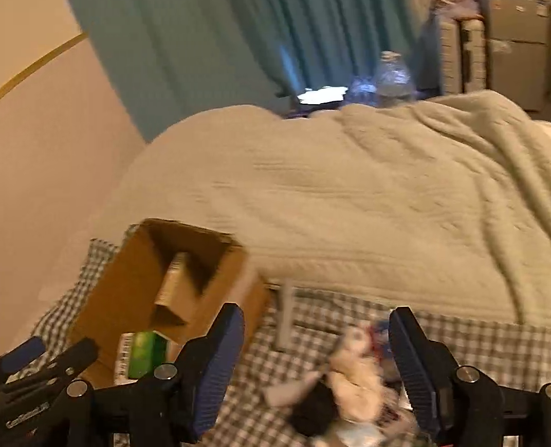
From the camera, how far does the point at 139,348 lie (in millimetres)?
405

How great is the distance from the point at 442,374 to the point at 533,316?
38.9cm

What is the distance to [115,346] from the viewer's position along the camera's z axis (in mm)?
432

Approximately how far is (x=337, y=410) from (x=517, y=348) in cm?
24.7

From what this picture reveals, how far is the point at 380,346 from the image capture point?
1.218ft

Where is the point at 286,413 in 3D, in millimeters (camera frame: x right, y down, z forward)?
(6, 238, 345)

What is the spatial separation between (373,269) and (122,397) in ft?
1.44

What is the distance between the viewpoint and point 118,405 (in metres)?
0.07

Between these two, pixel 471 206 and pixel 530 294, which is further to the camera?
pixel 471 206

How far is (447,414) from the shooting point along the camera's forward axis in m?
0.06

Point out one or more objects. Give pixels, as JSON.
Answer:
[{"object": "box", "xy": [138, 275]}, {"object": "pale knitted blanket", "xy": [421, 203]}]

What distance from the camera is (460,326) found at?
353mm

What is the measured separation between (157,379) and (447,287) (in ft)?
1.41

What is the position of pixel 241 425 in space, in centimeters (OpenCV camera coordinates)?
(-5.1, 25.6, 34.3)

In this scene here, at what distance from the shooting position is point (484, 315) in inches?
13.60

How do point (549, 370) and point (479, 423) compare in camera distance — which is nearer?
point (479, 423)

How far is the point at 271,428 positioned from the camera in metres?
0.33

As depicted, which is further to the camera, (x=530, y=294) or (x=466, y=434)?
(x=530, y=294)
